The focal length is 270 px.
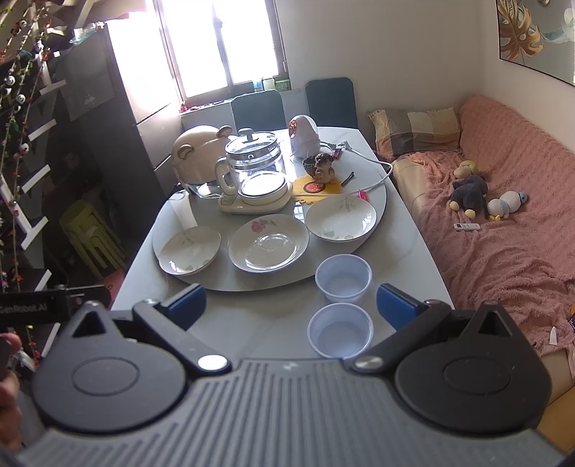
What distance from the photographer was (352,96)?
175.4 centimetres

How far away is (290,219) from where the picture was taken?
2.253ft

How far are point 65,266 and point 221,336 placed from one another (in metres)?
2.14

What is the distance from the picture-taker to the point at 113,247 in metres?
1.62

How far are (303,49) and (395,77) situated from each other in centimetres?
70.1

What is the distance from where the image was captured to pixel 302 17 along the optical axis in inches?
57.20

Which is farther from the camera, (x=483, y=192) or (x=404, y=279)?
(x=483, y=192)

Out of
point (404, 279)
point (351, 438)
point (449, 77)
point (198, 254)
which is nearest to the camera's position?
point (351, 438)

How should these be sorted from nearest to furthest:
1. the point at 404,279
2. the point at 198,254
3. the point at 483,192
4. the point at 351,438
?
1. the point at 351,438
2. the point at 404,279
3. the point at 198,254
4. the point at 483,192

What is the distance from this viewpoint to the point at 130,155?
152.0cm

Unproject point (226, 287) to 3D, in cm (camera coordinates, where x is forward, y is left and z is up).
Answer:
(59.7, 15.2, -14.9)

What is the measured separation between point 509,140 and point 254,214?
5.139 feet

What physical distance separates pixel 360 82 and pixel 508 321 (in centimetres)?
201.1

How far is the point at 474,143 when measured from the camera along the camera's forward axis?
149.8 centimetres

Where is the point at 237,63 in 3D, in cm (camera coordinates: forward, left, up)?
(177.2, 42.4, 124.2)

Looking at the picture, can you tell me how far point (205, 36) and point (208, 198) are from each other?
1.57 m

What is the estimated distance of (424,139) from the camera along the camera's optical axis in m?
1.69

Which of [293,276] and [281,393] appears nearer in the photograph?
[281,393]

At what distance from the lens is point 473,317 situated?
6.8 centimetres

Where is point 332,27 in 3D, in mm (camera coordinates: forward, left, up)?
(1481, -289, 1376)

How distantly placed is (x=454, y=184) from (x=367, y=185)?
0.85 m

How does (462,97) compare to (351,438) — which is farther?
(462,97)

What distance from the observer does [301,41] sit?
1567 millimetres
